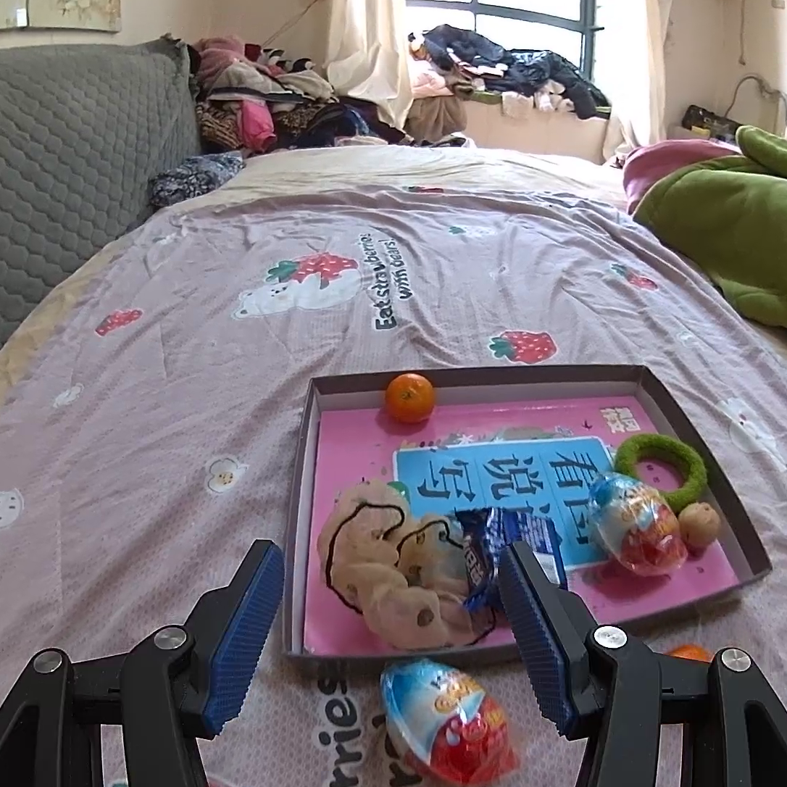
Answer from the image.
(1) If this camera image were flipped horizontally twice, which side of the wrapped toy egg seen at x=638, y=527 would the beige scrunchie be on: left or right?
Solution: Left.
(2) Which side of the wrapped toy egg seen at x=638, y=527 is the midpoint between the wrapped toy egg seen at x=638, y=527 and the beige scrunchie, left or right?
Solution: Left.
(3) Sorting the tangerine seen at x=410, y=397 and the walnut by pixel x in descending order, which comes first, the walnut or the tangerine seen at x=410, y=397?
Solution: The walnut.
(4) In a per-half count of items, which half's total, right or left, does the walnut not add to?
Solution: Left.
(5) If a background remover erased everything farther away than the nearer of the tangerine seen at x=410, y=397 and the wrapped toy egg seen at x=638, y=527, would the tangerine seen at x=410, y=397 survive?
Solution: No.
